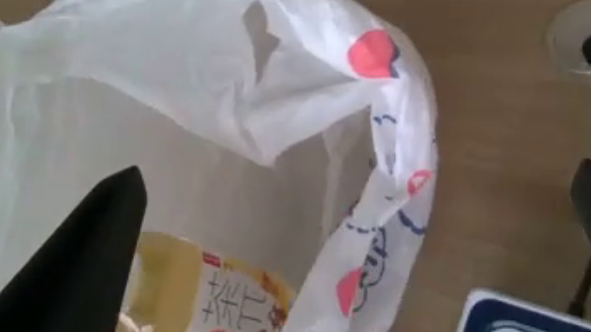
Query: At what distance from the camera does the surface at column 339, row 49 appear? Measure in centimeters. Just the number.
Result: 27.4
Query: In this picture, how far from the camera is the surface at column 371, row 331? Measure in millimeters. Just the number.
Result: 314
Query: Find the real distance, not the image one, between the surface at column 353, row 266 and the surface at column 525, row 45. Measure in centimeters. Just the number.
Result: 21.3
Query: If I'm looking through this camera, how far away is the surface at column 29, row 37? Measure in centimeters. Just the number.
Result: 27.5
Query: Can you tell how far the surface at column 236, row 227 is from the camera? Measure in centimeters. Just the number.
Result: 38.4
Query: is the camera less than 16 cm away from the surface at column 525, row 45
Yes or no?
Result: No.
